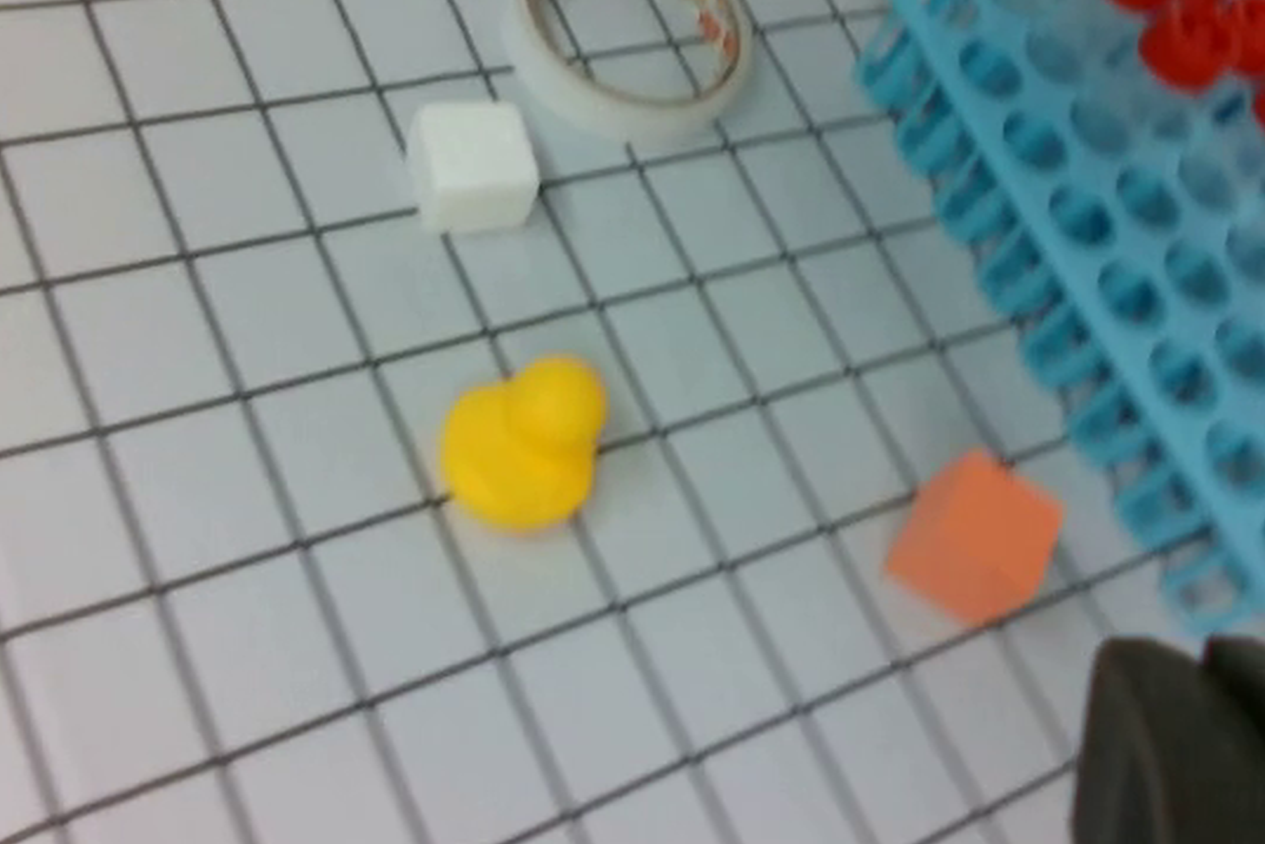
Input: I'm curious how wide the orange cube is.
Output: 0.046 m.
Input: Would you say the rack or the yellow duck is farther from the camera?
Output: The rack.
